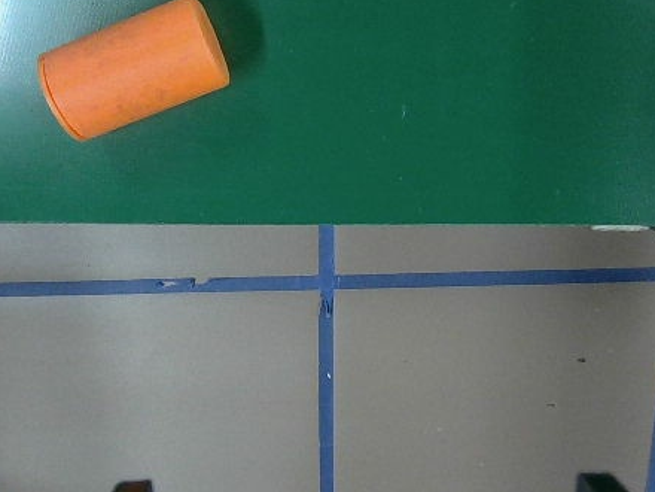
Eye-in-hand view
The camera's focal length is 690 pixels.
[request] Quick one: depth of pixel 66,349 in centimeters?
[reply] roughly 46.8 cm
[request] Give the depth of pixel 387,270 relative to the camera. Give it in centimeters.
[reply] roughly 45.8 cm
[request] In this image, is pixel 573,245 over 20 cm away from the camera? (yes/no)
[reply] yes
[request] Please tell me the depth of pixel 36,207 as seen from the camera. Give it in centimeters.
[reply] roughly 36.6 cm
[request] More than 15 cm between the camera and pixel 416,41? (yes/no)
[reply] yes
